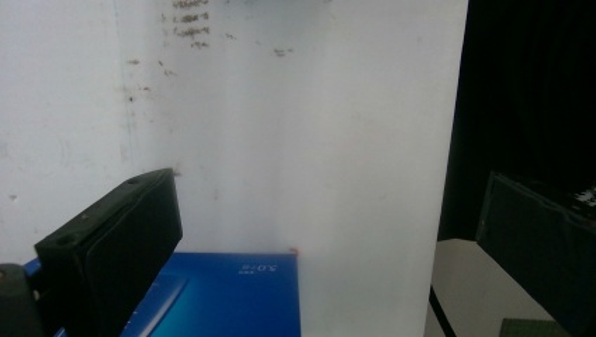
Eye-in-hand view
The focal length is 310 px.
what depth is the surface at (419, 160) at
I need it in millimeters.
291

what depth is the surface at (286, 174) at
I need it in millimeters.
289

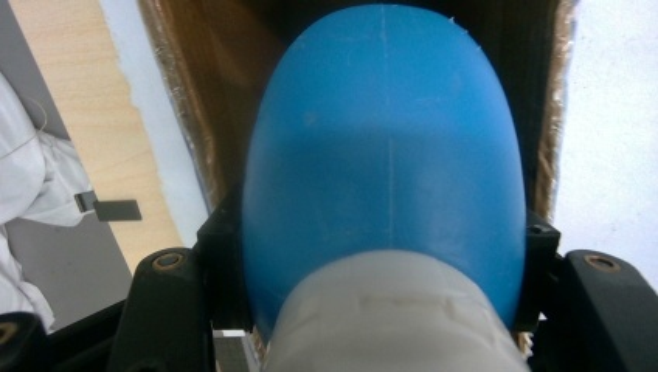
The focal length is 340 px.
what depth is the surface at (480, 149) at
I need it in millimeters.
68

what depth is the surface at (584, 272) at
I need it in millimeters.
67

